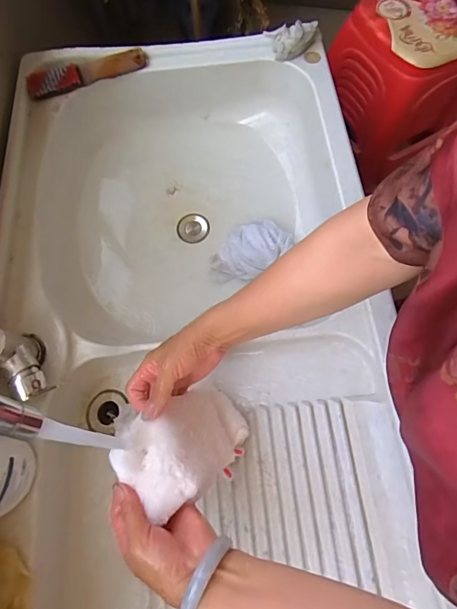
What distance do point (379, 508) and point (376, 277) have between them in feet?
1.069

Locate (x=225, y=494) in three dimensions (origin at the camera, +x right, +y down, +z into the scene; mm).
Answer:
(-6, 253, 598)

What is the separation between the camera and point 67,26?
1.006 meters

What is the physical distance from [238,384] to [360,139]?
0.905 meters

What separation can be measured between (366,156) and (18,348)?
1097 mm

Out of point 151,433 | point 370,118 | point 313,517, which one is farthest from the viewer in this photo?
point 370,118

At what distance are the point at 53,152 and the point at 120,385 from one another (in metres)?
0.437

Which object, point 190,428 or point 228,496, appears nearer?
point 190,428

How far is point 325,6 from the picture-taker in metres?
1.808

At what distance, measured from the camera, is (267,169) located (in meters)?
0.817

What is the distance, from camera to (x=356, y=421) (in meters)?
0.578

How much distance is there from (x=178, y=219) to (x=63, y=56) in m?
0.375

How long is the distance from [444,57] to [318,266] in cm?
84.9

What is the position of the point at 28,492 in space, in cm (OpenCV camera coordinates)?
(-24.7, 22.6, 52.9)

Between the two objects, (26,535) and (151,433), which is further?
(26,535)

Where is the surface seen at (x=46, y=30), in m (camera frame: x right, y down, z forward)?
(-0.489, -0.733, 0.962)

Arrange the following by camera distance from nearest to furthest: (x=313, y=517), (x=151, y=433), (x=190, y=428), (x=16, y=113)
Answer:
(x=151, y=433) → (x=190, y=428) → (x=313, y=517) → (x=16, y=113)

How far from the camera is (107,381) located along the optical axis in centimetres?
65.8

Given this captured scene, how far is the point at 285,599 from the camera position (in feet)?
1.152

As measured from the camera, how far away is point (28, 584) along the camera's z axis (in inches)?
20.04

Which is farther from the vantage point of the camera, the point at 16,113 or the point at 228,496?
the point at 16,113

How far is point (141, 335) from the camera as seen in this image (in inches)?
28.22

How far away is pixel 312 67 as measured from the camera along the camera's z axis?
70.1 centimetres
